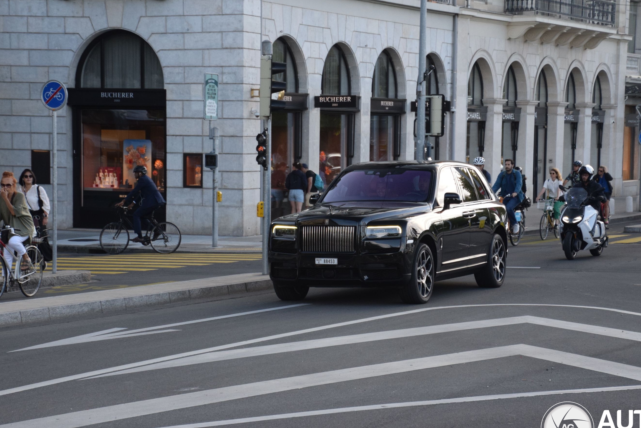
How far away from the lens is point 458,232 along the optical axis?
12.4 meters

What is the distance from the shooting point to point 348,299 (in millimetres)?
12198

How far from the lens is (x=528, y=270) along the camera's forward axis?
15.8 meters

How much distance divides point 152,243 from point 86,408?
1388 centimetres

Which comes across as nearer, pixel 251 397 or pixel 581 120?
pixel 251 397

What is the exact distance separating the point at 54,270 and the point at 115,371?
23.1 feet

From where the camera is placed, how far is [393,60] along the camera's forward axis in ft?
93.2

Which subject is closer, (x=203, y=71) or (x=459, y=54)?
(x=203, y=71)

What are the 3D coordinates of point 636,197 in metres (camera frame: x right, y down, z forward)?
(13.75, -0.70, 41.51)

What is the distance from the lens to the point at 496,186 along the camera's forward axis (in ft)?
69.5

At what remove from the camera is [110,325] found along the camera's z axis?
1037cm

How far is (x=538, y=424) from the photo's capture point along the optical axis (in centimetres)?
597

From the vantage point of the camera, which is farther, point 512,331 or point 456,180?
point 456,180

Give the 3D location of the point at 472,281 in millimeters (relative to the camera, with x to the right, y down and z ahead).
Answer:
(2310, 1025, 14416)

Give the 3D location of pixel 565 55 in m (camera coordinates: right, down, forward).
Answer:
(9.46, -6.10, 36.75)

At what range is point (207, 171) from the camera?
2277 centimetres

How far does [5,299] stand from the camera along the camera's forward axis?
12590mm

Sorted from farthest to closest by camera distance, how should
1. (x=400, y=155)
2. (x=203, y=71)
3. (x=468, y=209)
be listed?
1. (x=400, y=155)
2. (x=203, y=71)
3. (x=468, y=209)

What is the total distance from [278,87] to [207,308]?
4.40 metres

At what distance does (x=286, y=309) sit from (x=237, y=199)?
37.7 feet

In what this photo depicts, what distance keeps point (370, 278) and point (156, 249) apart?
9467 mm

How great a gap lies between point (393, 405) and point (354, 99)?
20107 mm

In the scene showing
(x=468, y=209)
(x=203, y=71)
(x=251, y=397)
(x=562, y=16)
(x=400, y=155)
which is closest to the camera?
(x=251, y=397)
